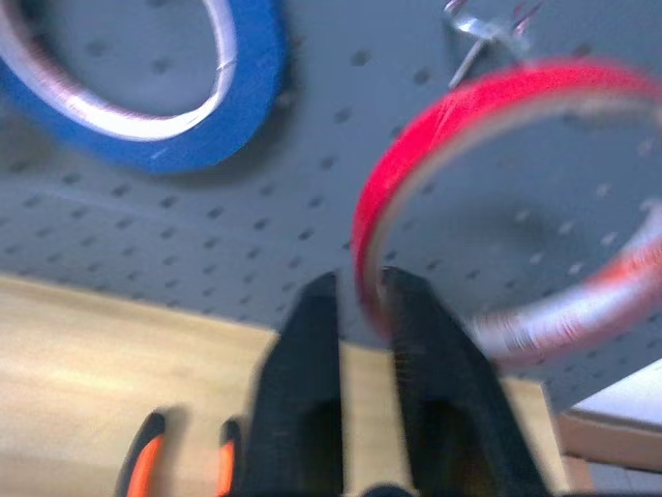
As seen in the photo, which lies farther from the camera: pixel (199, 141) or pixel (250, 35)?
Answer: pixel (199, 141)
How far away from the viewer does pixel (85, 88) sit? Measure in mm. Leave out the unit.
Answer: 162
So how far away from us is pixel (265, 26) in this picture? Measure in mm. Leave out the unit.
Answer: 135
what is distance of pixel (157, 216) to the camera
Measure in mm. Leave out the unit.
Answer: 217
